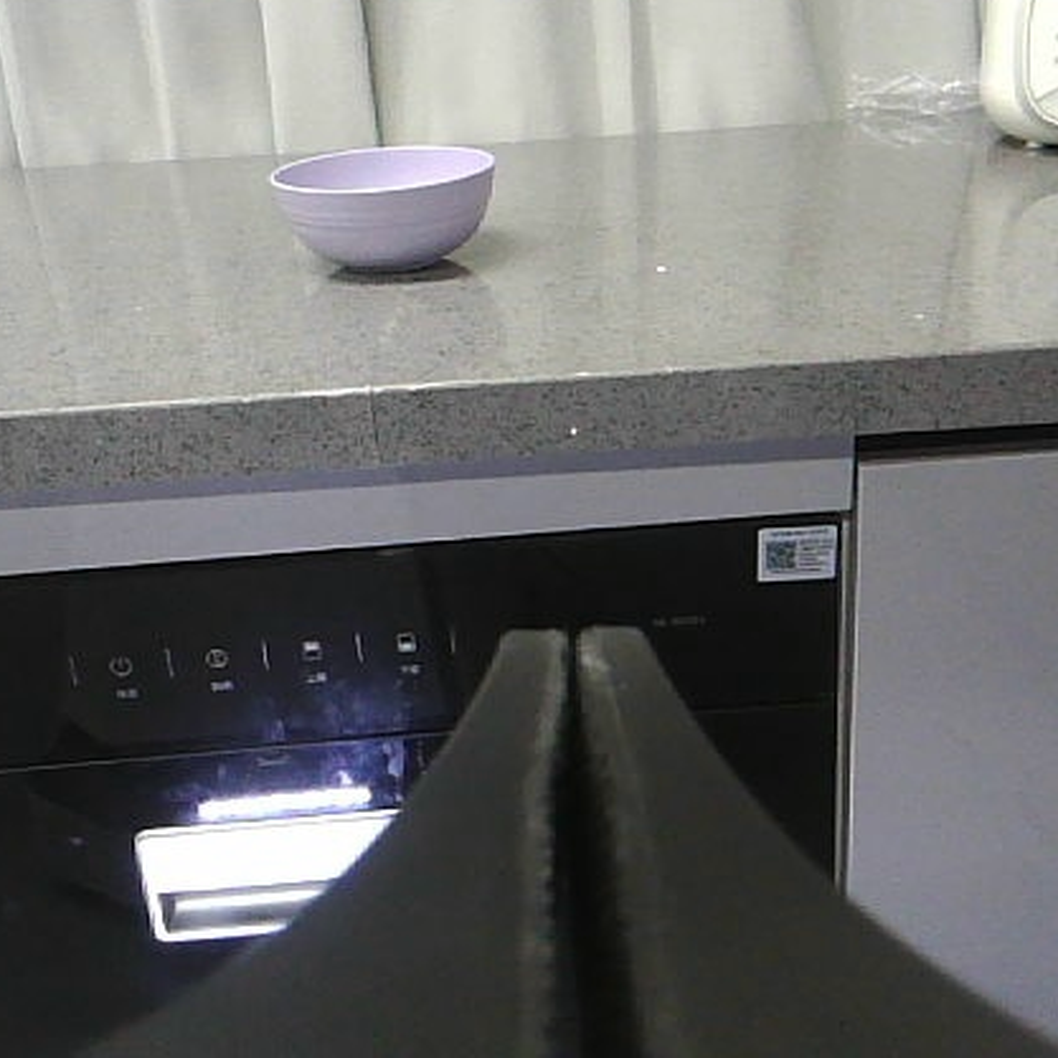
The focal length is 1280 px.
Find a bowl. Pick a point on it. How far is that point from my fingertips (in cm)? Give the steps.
Where the fingertips would meet: at (577, 732), depth ≈ 12.0 cm
Bowl: at (376, 209), depth ≈ 69.9 cm
Ahead = object depth − fingertip depth = 69.9 − 12.0 = 57.9 cm
Right of the fingertips ≈ -10.9 cm
Down from the fingertips ≈ -14.1 cm
Straight-line distance = √(ahead² + right² + down²) = √(57.9² + (-10.9)² + (-14.1)²) = 60.6 cm
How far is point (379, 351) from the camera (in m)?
0.623
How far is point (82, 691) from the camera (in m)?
0.643
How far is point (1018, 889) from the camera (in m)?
0.719
